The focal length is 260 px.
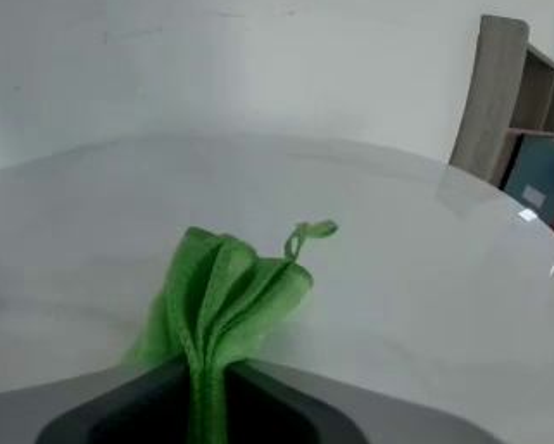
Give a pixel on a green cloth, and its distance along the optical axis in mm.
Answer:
(213, 315), 99 mm

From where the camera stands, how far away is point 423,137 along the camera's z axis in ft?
2.163

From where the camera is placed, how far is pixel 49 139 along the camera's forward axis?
30.9 centimetres

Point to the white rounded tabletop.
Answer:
[442,298]

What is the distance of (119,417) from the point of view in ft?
0.169

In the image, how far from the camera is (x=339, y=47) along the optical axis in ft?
1.454

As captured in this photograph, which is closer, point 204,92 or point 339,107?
point 204,92

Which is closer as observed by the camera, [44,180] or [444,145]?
[44,180]

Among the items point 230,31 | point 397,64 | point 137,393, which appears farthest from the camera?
point 397,64

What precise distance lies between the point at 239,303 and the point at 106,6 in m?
0.434

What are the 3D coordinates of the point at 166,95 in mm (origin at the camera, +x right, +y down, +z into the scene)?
(-168, -205, 367)

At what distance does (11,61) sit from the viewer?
0.733 feet

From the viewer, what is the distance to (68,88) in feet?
0.951

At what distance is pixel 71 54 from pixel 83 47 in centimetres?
2.1

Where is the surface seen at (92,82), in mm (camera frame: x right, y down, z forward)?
(-267, -220, 304)

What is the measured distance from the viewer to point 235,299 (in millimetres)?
106

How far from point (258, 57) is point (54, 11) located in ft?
1.061

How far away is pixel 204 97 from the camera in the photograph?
1.299 feet

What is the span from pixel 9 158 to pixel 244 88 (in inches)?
16.68
